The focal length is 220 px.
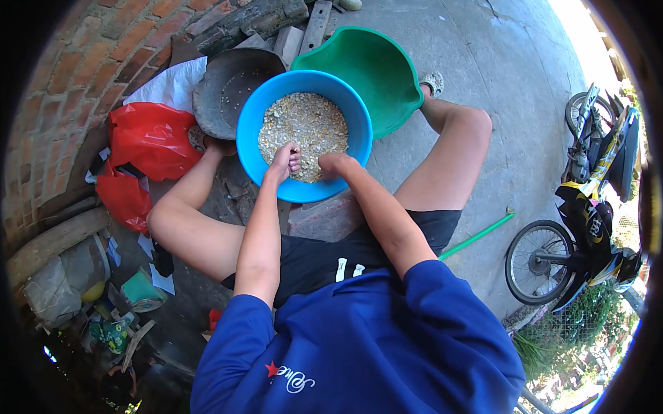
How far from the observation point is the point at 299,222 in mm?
546

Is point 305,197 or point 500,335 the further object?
point 305,197

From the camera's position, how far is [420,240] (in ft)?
1.09

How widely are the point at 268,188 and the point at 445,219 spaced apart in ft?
1.30

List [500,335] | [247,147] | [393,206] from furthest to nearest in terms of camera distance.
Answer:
[247,147]
[393,206]
[500,335]

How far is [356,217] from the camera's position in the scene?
1.744 ft

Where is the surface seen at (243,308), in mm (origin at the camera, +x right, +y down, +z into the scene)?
(-126, 145, 264)

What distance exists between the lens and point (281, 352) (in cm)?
25.7

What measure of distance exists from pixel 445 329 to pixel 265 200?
0.42 m

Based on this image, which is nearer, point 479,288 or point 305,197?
point 305,197

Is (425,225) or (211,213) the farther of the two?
(211,213)

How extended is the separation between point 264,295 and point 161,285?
1.51 meters

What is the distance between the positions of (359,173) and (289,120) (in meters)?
0.34

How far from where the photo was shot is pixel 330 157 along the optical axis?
56.3 cm

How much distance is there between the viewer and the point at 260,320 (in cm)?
26.7

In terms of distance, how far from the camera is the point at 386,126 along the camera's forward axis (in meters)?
0.73

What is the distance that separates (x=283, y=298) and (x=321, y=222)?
0.21 m

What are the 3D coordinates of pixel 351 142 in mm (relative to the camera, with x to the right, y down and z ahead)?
(65, -213, 679)

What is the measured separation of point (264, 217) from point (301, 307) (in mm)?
199

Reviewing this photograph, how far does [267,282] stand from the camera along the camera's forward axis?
33.7 cm

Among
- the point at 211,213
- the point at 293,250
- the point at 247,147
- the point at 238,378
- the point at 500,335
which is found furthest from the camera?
the point at 211,213

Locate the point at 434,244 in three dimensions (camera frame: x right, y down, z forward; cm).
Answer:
(21.5, 7.7, 40.6)

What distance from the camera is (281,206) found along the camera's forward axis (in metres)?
1.00
